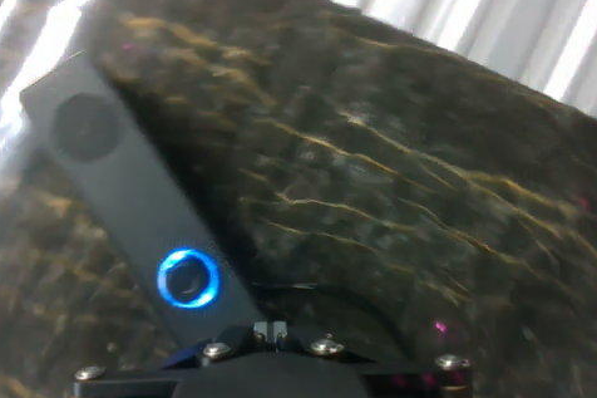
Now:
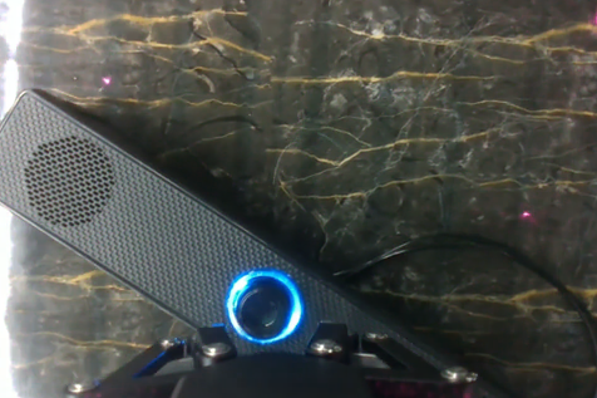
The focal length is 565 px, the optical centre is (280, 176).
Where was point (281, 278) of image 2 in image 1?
[209, 264]
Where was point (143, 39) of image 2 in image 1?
[182, 49]
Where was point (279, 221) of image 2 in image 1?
[227, 225]
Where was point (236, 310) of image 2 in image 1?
[167, 272]
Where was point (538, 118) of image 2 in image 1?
[449, 234]
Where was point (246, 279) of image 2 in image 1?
[184, 253]
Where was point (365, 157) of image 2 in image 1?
[312, 206]
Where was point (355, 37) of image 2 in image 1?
[339, 115]
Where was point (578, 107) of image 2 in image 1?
[481, 239]
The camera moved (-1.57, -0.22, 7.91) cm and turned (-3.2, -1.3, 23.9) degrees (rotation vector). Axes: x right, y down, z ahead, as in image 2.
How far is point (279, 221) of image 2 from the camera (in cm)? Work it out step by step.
Same point in image 1: (227, 225)
Lens distortion: small
With the camera's turn undone = (227, 225) rotated by (3.2, 1.3, -23.9) degrees = (258, 209)
Disparity in x = 258 - 279 = -21 px
Pixels from centre = 258 - 280 = -22 px
Depth = (focal length * move right - pixels from centre * move ahead) / disparity = (565 * (-1.57) - (-22) * 7.91) / (-21) = (-887.05 - (-174.02)) / (-21) = -713.03 / (-21) = 34.0 cm
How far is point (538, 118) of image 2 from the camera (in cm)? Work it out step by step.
Same point in image 1: (449, 234)
Lens distortion: small
With the camera's turn undone = (449, 234) rotated by (3.2, 1.3, -23.9) degrees = (465, 127)
Disparity in x = 465 - 538 = -73 px
Pixels from centre = 465 - 280 = 185 px
Depth = (focal length * move right - pixels from centre * move ahead) / disparity = (565 * (-1.57) - 185 * 7.91) / (-73) = (-887.05 - 1463.35) / (-73) = -2350.4 / (-73) = 32.2 cm
